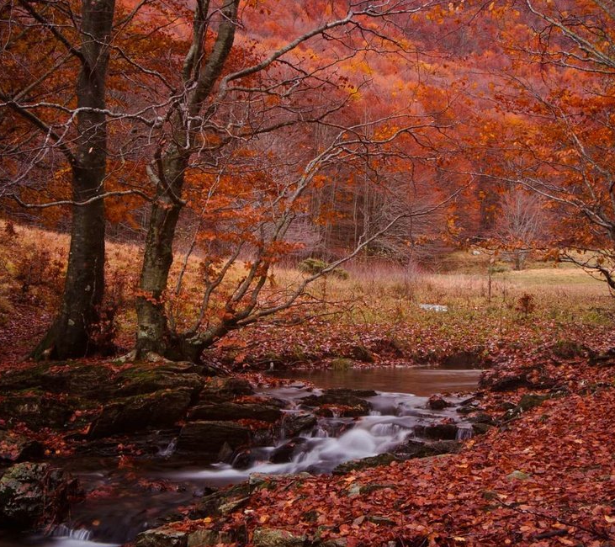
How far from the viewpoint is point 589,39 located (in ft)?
40.4

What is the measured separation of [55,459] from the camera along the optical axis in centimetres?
785

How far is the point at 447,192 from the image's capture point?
3728 centimetres

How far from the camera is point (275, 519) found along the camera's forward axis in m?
5.33

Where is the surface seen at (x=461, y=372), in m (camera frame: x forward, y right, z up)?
(14.80, 3.92, -2.51)

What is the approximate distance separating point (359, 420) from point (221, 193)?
4.78 metres

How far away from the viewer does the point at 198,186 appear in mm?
11020

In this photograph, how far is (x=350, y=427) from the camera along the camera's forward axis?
940 cm

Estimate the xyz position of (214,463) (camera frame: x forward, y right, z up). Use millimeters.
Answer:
(8214, -1256, -2590)

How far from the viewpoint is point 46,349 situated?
1008 cm

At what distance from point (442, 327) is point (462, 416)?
936 centimetres

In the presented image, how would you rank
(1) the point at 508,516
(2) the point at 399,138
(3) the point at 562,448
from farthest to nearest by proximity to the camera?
(2) the point at 399,138 → (3) the point at 562,448 → (1) the point at 508,516

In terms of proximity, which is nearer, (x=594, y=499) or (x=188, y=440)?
(x=594, y=499)

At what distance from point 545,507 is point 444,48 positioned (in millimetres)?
7999

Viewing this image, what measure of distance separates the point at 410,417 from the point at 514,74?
665 centimetres

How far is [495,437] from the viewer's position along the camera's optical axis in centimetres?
768

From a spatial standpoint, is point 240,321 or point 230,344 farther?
point 230,344

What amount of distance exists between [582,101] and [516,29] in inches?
84.6

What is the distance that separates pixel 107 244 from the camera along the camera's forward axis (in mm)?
24928

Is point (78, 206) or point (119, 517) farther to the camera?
point (78, 206)

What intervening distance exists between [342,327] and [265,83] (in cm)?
817

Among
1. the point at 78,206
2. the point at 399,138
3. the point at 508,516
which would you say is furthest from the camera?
the point at 399,138

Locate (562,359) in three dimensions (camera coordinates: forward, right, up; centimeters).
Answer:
(1277, 565, -191)
